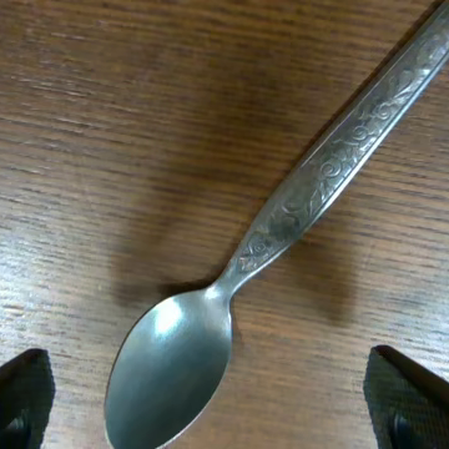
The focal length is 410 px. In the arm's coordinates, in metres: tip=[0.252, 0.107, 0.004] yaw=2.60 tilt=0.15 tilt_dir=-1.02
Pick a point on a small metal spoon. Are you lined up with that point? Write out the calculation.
Small metal spoon: pixel (170, 366)
Where the gripper would land: (213, 343)
Offset right in the picture ≈ -0.010 m
Offset up in the picture ≈ -0.004 m
Picture right, in the arm's axes = (cos(yaw), sin(yaw)) = (cos(2.60), sin(2.60)) = (-0.857, 0.516)
Picture up, in the arm's axes = (-sin(yaw), cos(yaw)) = (-0.516, -0.857)
Move = offset right × picture right + offset up × picture up = -0.010 × (-0.857, 0.516) + (-0.004) × (-0.516, -0.857) = (0.011, -0.002) m
Goal = tip + move = (0.252, 0.107) + (0.011, -0.002) = (0.263, 0.105) m
Length of the move = √(0.011² + (-0.002)²) = 0.011 m
Lined up (within 0.02 m)? 0.011 < 0.02, so yes
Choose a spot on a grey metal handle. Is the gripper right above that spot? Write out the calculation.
Grey metal handle: pixel (308, 191)
Where the gripper would land: (213, 343)
Offset right in the picture ≈ 0.020 m
Offset up in the picture ≈ 0.040 m
Picture right, in the arm's axes = (cos(yaw), sin(yaw)) = (cos(2.60), sin(2.60)) = (-0.857, 0.516)
Picture up, in the arm's axes = (-sin(yaw), cos(yaw)) = (-0.516, -0.857)
Move = offset right × picture right + offset up × picture up = 0.020 × (-0.857, 0.516) + 0.040 × (-0.516, -0.857) = (-0.038, -0.024) m
Goal = tip + move = (0.252, 0.107) + (-0.038, -0.024) = (0.214, 0.083) m
Length of the move = √((-0.038)² + (-0.024)²) = 0.045 m
Lined up (within 0.02 m)? 0.045 ≥ 0.02, so no
